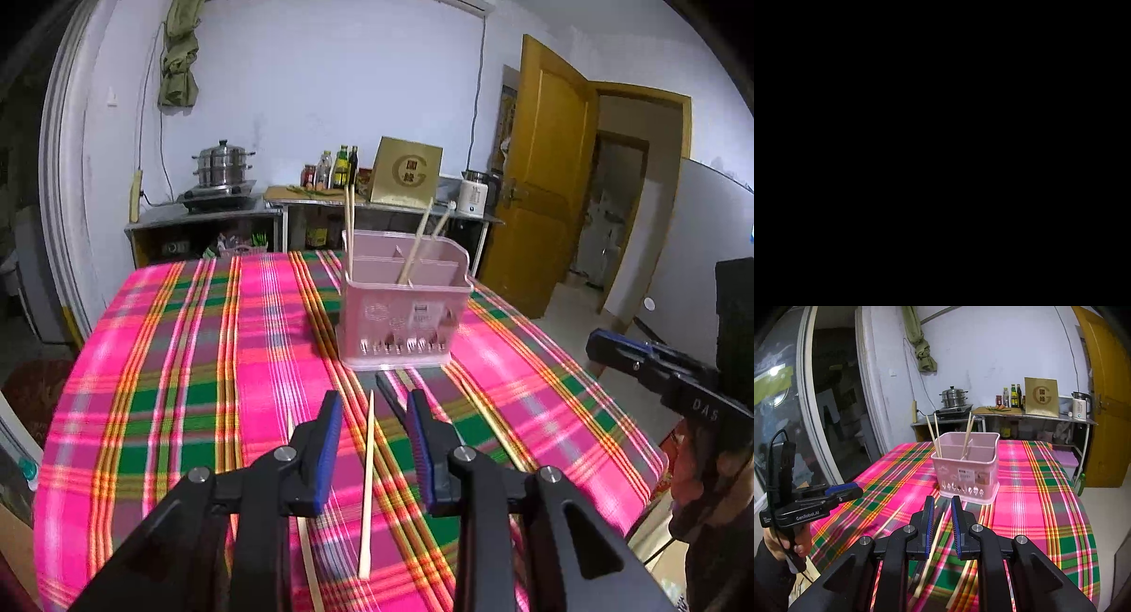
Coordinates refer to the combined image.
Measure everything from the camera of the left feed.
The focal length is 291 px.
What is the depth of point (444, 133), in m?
1.460
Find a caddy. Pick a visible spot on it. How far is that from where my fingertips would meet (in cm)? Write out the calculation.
Where the fingertips would meet: at (372, 399), depth ≈ 13.1 cm
Caddy: at (405, 311), depth ≈ 31.5 cm
Forward = object depth - fingertip depth = 31.5 - 13.1 = 18.4 cm
Right of the fingertips ≈ 3.6 cm
Down from the fingertips ≈ -4.8 cm
Total distance = √(forward² + right² + down²) = √(18.4² + 3.6² + (-4.8)²) = 19.4 cm
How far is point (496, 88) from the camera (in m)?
1.307
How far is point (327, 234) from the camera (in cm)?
152.4
